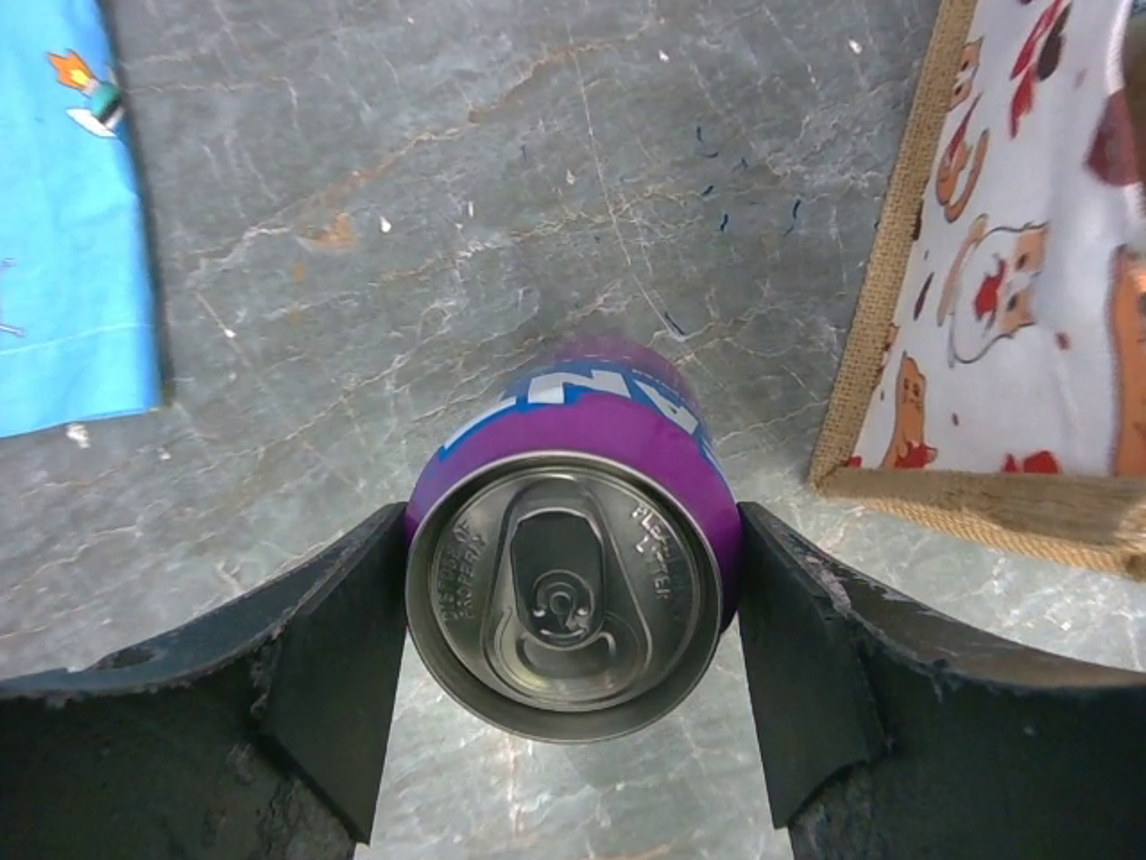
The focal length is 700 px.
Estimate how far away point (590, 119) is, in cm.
26.3
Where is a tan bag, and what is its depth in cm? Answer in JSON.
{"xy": [985, 420], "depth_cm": 16.7}
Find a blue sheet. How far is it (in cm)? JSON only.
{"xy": [77, 300], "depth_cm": 25.5}
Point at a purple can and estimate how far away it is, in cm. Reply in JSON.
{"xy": [575, 518], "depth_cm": 11.3}
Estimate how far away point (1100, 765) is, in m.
0.047
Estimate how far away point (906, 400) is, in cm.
21.9
